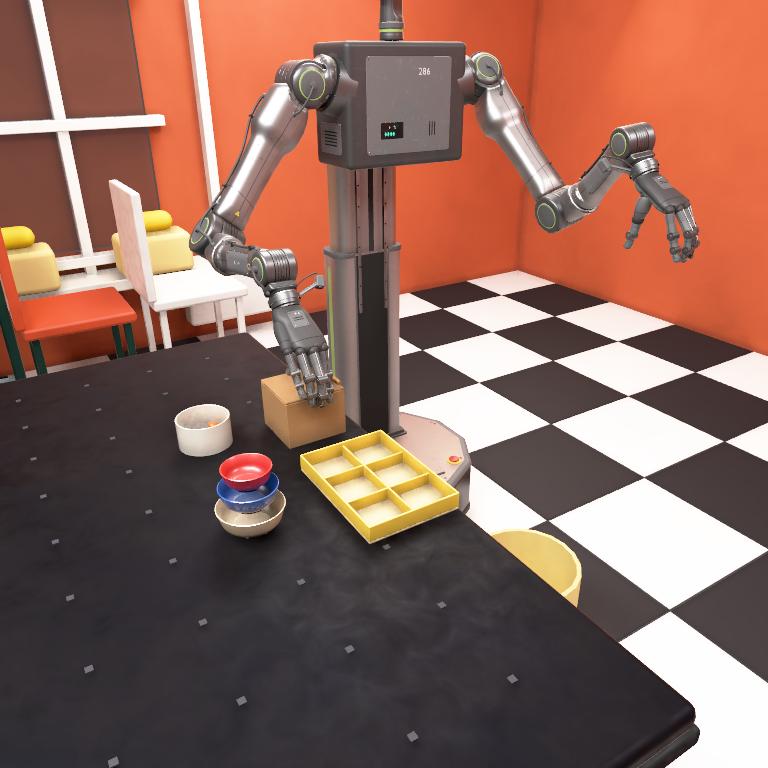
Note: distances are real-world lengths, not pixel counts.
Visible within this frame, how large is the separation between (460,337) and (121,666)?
3.181 m

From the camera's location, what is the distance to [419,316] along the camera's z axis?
13.826 ft

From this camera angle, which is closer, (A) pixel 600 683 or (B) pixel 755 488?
(A) pixel 600 683

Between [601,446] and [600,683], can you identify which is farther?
[601,446]

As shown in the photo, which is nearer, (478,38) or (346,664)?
(346,664)

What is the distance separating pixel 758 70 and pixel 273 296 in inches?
124.27

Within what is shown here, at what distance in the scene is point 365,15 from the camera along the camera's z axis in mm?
3782

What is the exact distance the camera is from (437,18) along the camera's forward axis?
4017mm

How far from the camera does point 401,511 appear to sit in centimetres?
115.0

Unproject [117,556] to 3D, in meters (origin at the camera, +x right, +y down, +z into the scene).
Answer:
(-0.423, 0.274, 1.064)

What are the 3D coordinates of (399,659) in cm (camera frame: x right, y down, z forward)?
(2.0, 35.9, 87.4)

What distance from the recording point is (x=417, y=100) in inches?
67.41

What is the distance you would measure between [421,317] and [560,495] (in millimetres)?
1962

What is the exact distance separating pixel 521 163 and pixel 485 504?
120.0 cm

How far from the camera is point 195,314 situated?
12.284 feet

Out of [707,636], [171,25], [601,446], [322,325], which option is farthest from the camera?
[322,325]

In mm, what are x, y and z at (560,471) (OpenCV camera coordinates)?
(687, 341, 2610)

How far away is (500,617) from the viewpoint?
93.8 centimetres

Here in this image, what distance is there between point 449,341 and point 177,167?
174.8 cm

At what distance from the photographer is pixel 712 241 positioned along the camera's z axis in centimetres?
370.6

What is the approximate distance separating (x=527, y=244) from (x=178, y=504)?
4.224 metres

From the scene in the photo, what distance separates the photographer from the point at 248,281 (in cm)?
383.8

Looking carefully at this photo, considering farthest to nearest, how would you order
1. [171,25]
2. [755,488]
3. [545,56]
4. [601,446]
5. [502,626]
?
[545,56], [171,25], [601,446], [755,488], [502,626]
